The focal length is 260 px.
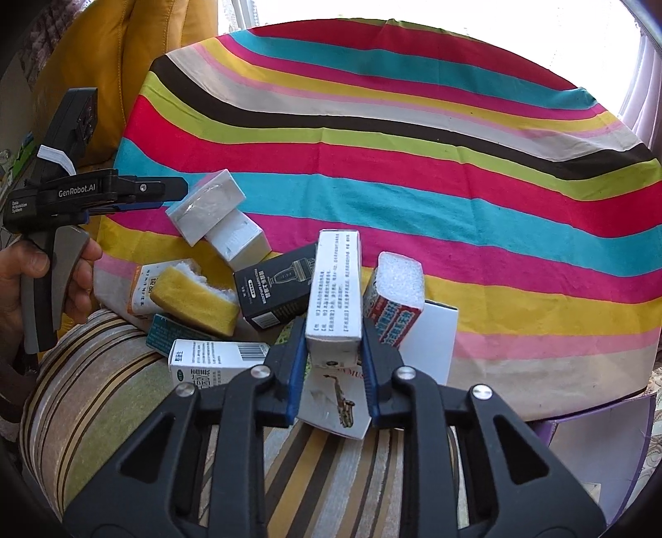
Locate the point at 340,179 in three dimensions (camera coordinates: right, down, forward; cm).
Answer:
(0.6, -8.8, 27.8)

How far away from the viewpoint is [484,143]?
1.044ft

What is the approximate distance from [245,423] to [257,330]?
0.141m

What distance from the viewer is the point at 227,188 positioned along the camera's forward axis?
7.77 inches

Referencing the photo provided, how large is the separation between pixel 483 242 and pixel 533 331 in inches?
4.07

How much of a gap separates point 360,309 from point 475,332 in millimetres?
131

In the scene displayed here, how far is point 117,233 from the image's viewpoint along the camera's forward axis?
0.831 feet

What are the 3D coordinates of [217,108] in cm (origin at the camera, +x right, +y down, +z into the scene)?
(-20.0, -25.4, 34.7)

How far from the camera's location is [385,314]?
0.128m

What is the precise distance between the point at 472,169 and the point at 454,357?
23.9cm

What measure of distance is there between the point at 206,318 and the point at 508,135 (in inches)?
19.88

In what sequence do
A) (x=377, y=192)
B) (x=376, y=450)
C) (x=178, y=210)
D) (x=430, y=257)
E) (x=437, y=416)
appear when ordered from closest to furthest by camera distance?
(x=437, y=416)
(x=376, y=450)
(x=178, y=210)
(x=430, y=257)
(x=377, y=192)

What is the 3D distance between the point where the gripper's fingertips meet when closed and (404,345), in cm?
4.7

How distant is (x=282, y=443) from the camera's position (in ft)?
0.393

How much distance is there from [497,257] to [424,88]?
1.261ft

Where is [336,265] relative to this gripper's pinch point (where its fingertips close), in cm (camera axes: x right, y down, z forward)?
(0.0, -3.2, 0.3)

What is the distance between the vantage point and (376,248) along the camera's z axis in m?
0.227

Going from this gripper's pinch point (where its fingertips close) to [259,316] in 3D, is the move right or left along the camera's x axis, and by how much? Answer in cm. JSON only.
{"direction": "left", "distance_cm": 5.3}

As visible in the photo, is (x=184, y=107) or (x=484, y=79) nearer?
(x=184, y=107)

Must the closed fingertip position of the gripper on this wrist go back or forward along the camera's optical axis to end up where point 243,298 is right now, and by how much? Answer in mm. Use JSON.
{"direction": "forward", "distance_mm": 39}

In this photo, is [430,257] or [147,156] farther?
[147,156]

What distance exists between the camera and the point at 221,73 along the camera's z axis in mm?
346

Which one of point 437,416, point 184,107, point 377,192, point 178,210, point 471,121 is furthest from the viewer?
point 471,121

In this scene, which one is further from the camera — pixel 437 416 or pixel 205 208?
pixel 205 208

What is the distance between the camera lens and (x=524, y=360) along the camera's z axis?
163mm

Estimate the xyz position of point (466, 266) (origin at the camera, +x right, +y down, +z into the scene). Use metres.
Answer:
(0.121, 0.008, 0.213)

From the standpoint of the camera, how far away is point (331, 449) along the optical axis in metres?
0.121
